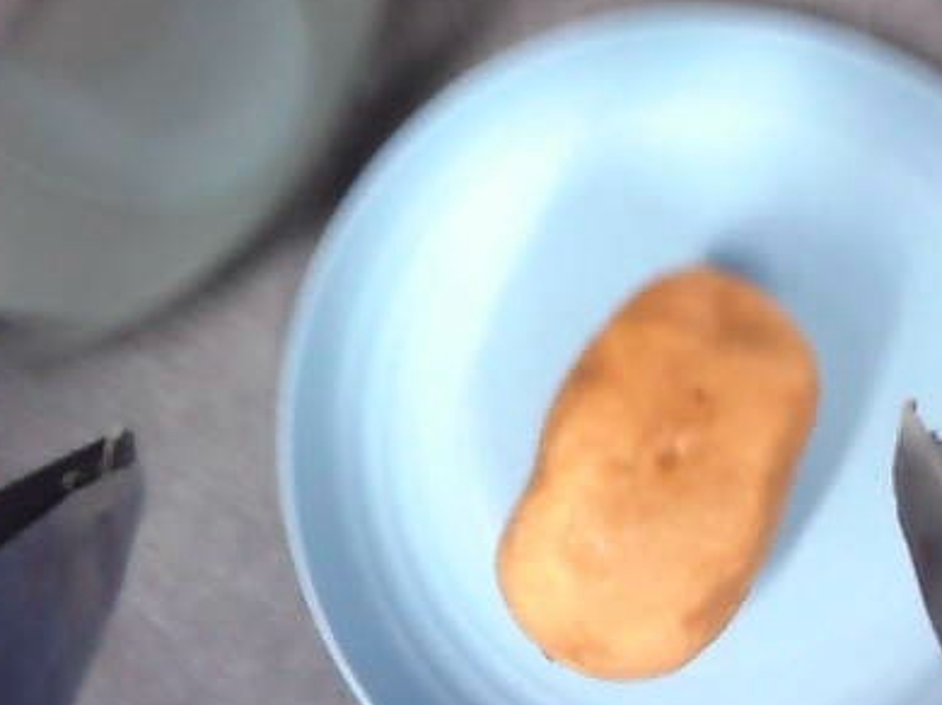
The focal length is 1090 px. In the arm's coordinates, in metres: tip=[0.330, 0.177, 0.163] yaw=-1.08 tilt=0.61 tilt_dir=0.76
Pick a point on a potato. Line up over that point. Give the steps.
Potato: at (665, 474)
Going straight down, the gripper lands at: (607, 472)
Error right in the image ≈ 0.012 m
Error up in the image ≈ 0.001 m
Image right, in the arm's axes = (cos(yaw), sin(yaw)) = (cos(-1.08), sin(-1.08)) = (0.471, -0.882)
Image up, in the arm's axes = (-sin(yaw), cos(yaw)) = (0.882, 0.471)
Move = error right · image right + error up · image up = 0.012 · (0.471, -0.882) + 0.001 · (0.882, 0.471) = (0.007, -0.010) m
New position = tip + move = (0.330, 0.177) + (0.007, -0.010) = (0.337, 0.167) m
Length of the move = √(0.007² + (-0.010)²) = 0.012 m
Lined up before moving (within 0.02 m)? 0.012 < 0.02, so yes
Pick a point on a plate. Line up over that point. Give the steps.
Plate: at (462, 281)
Going straight down, the gripper lands at: (607, 472)
Error right in the image ≈ -0.043 m
Error up in the image ≈ 0.050 m
Image right, in the arm's axes = (cos(yaw), sin(yaw)) = (cos(-1.08), sin(-1.08)) = (0.471, -0.882)
Image up, in the arm's axes = (-sin(yaw), cos(yaw)) = (0.882, 0.471)
Move = error right · image right + error up · image up = -0.043 · (0.471, -0.882) + 0.050 · (0.882, 0.471) = (0.024, 0.061) m
New position = tip + move = (0.330, 0.177) + (0.024, 0.061) = (0.354, 0.238) m
Length of the move = √(0.024² + 0.061²) = 0.066 m
Lined up before moving (within 0.02 m)? 0.066 ≥ 0.02, so no
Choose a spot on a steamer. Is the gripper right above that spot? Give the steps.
Steamer: at (221, 37)
Going straight down, the gripper lands at: (607, 472)
Error right in the image ≈ -0.077 m
Error up in the image ≈ 0.088 m
Image right, in the arm's axes = (cos(yaw), sin(yaw)) = (cos(-1.08), sin(-1.08)) = (0.471, -0.882)
Image up, in the arm's axes = (-sin(yaw), cos(yaw)) = (0.882, 0.471)
Move = error right · image right + error up · image up = -0.077 · (0.471, -0.882) + 0.088 · (0.882, 0.471) = (0.041, 0.109) m
New position = tip + move = (0.330, 0.177) + (0.041, 0.109) = (0.371, 0.286) m
Length of the move = √(0.041² + 0.109²) = 0.116 m
Lined up (within 0.02 m)? 0.116 ≥ 0.02, so no
